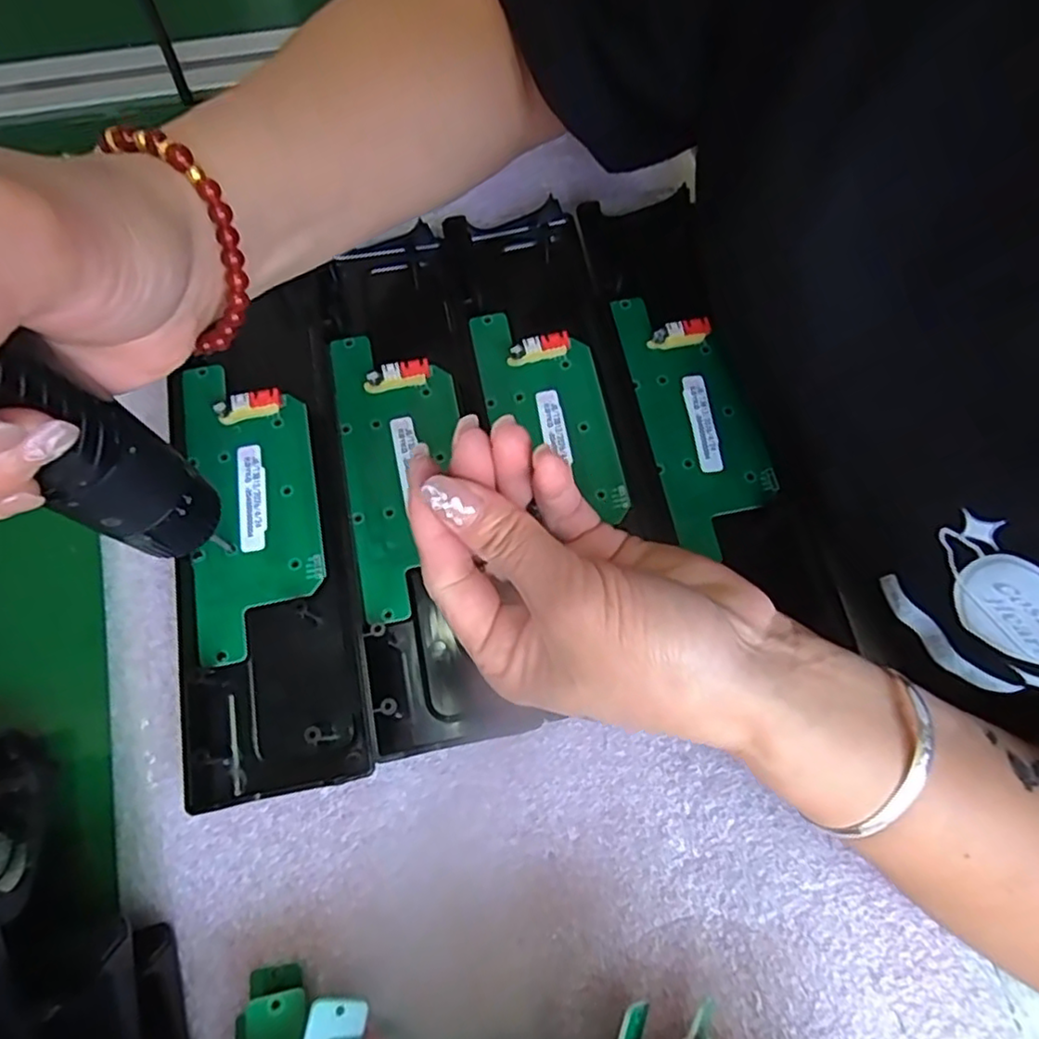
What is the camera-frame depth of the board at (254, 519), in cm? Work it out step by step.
Edges: (218, 364), (241, 663)
True span across the view ≈ 13.2 cm
Span in the image = √((241 − 218)² + (663 − 364)²) = 300 px
Focal length ≈ 640 px
Depth = focal length × true span ÷ span in the image = 640 × 13.2 ÷ 300 = 28.2 cm
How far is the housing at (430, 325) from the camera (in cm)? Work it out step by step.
Edges: (358, 251), (462, 745)
True span across the view ≈ 22.4 cm
Span in the image = √((462 − 358)² + (745 − 251)²) = 505 px
Depth = focal length × true span ÷ span in the image = 640 × 22.4 ÷ 505 = 28.4 cm
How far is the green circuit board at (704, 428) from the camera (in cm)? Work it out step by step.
Edges: (640, 298), (716, 560)
True span across the view ≈ 12.7 cm
Span in the image = √((716 − 640)² + (560 − 298)²) = 273 px
Depth = focal length × true span ÷ span in the image = 640 × 12.7 ÷ 273 = 29.8 cm
